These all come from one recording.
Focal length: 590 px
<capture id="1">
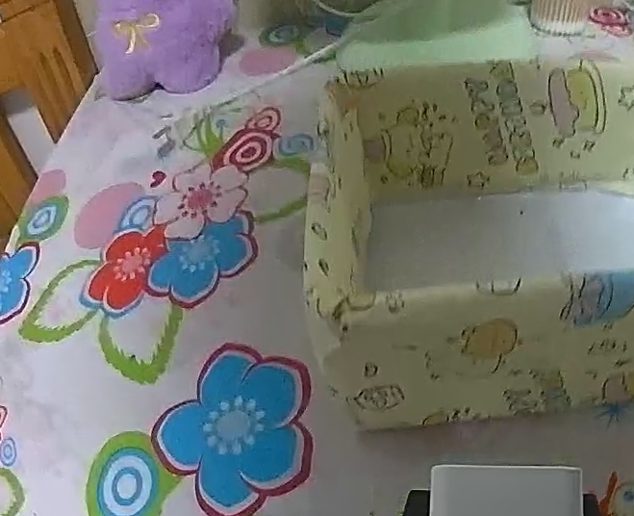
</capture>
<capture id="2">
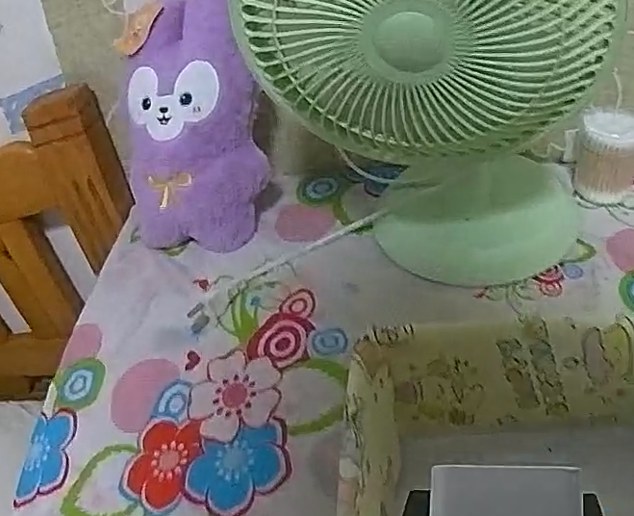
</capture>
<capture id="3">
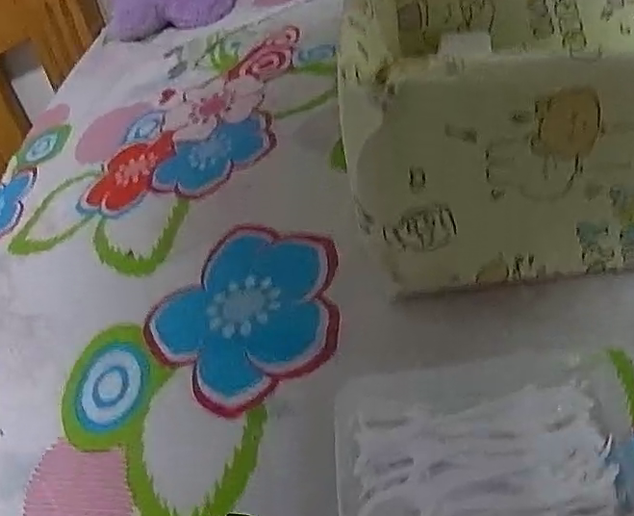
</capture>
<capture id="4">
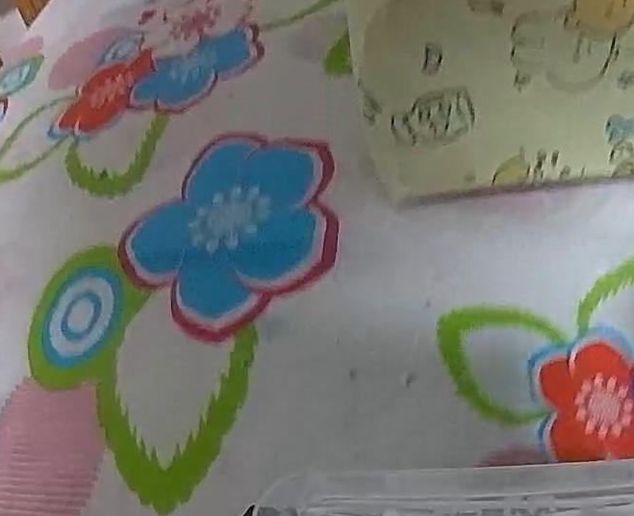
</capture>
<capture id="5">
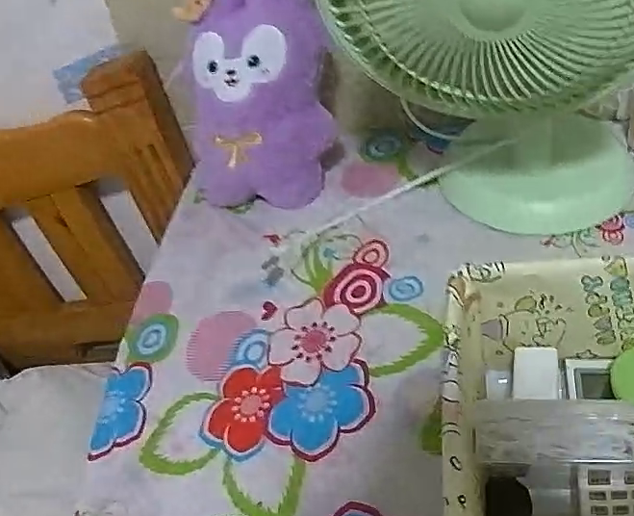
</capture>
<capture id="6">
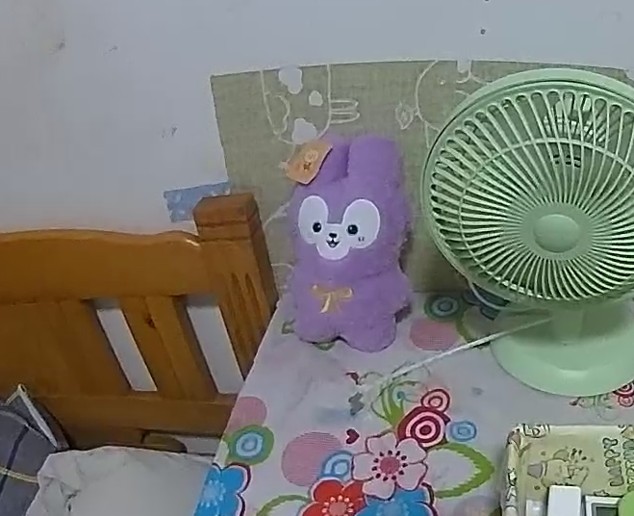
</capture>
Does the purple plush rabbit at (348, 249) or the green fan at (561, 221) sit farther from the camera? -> purple plush rabbit
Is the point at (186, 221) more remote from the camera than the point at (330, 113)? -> yes
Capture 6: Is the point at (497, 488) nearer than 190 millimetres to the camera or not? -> no
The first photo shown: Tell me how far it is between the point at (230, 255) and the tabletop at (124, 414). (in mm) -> 115
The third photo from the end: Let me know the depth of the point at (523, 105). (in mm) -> 159
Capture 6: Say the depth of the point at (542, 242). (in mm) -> 412
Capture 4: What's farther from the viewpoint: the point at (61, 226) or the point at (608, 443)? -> point at (61, 226)
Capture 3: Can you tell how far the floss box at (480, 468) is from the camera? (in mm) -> 155
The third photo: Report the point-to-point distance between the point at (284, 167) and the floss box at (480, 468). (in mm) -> 191
